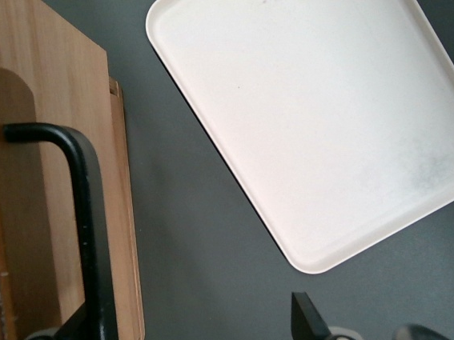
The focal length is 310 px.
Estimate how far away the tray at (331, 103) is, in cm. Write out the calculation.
Physical span: about 27.2 cm
Opposite edges: (219, 150), (431, 28)
Span in the image = sqrt((431 - 219)^2 + (150 - 28)^2) = 245 px
Depth = focal length * physical span / span in the image = 310 * 27.2 / 245 = 34.4 cm
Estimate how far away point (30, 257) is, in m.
0.130
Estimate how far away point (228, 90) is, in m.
0.369
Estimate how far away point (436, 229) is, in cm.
36.6
